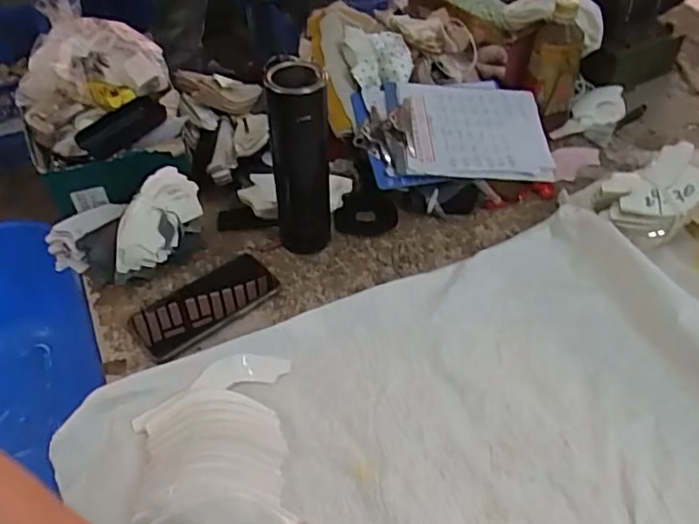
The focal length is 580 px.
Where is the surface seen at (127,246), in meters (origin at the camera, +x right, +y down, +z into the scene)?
(-0.244, -0.018, 0.634)

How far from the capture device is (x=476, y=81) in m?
0.88

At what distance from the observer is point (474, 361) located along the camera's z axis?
1.984 feet

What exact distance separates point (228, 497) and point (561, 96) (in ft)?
2.34

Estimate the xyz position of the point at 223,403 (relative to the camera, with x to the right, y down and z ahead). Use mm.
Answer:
(-121, 136, 555)

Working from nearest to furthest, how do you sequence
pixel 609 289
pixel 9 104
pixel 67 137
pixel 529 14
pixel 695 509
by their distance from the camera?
1. pixel 695 509
2. pixel 609 289
3. pixel 67 137
4. pixel 529 14
5. pixel 9 104

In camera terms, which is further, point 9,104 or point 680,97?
point 9,104

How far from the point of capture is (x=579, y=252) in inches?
27.24

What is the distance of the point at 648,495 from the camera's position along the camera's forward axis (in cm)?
50.2

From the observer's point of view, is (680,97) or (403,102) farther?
(680,97)

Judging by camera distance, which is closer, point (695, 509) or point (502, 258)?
point (695, 509)

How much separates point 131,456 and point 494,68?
717 millimetres

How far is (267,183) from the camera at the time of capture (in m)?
0.76

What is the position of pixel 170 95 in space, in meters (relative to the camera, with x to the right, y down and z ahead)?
(-0.252, -0.235, 0.813)

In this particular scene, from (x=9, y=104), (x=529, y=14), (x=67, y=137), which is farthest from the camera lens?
(x=9, y=104)

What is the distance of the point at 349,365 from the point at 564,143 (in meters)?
0.52

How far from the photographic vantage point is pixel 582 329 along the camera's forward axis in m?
0.63

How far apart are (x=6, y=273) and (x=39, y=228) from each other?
93 millimetres

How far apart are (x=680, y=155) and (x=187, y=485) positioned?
25.86 inches

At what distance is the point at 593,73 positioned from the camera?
0.94 m

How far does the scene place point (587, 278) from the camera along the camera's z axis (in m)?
0.67

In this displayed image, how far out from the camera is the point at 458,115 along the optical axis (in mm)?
810

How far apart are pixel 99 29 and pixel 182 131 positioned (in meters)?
0.21
